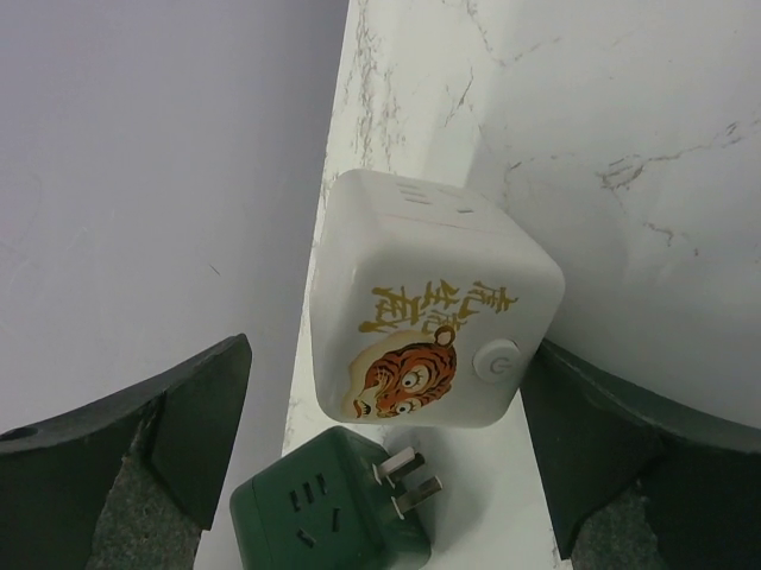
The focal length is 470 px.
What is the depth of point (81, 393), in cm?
31.4
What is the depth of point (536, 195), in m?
0.145
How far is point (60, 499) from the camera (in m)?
0.063
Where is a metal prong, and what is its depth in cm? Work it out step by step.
Location: (413, 498)
Opposite edges: (396, 508), (442, 484)
Size in the image = sqrt((442 - 396)^2 + (508 - 484)^2) = 52 px
Actual size: about 2.1 cm
Distance from the camera = focal length * actual size / size in the image = 470 * 2.1 / 52 = 19.0 cm
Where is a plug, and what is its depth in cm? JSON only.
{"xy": [331, 507], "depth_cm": 17.1}
